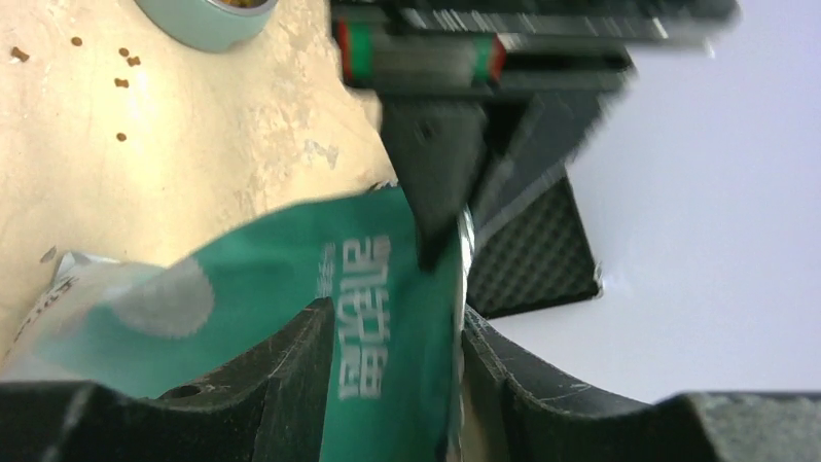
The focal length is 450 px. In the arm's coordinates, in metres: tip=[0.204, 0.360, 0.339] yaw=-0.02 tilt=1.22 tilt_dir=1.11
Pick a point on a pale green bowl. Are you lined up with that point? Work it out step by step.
Pale green bowl: at (206, 21)
Spot straight below the gripper: (371, 332)
Gap right in the image ≈ 0.048 m, after correcting for the viewing angle (in raw pixels, the point is left of the landing spot)
Gap up in the image ≈ 0.284 m
Image right, in the arm's axes = (cos(yaw), sin(yaw)) = (cos(-0.02), sin(-0.02)) = (1.000, -0.020)
Image up, in the arm's axes = (-sin(yaw), cos(yaw)) = (0.020, 1.000)
Move = gap right × image right + gap up × image up = 0.048 × (1.000, -0.020) + 0.284 × (0.020, 1.000) = (0.054, 0.283) m
Goal = tip + move = (0.204, 0.360) + (0.054, 0.283) = (0.258, 0.643) m
Length of the move = √(0.054² + 0.283²) = 0.288 m
Lined up (within 0.02 m)? 0.288 ≥ 0.02, so no
